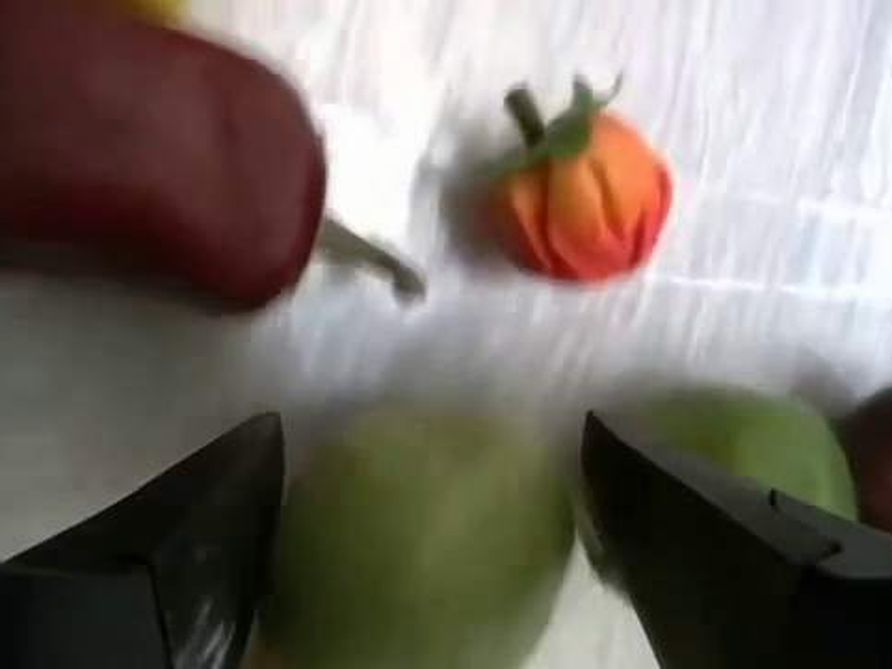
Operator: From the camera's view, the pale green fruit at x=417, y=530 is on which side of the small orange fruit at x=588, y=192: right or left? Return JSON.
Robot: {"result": "left"}
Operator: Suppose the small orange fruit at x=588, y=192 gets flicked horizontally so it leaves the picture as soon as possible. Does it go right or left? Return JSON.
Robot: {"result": "right"}
